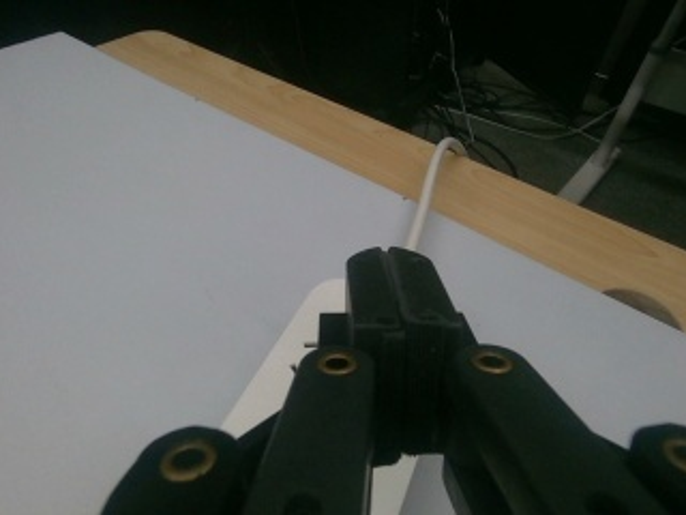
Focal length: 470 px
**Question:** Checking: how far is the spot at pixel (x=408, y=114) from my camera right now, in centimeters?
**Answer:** 165.7 cm or so.

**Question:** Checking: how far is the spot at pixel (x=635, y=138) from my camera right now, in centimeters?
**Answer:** 172.1 cm or so.

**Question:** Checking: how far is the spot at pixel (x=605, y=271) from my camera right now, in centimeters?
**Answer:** 29.8 cm or so.

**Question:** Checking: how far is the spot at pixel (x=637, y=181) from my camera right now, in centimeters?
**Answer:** 152.8 cm or so.

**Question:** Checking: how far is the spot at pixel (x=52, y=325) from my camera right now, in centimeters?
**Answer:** 22.4 cm or so.

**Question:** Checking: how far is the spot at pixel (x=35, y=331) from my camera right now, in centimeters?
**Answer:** 22.1 cm or so.

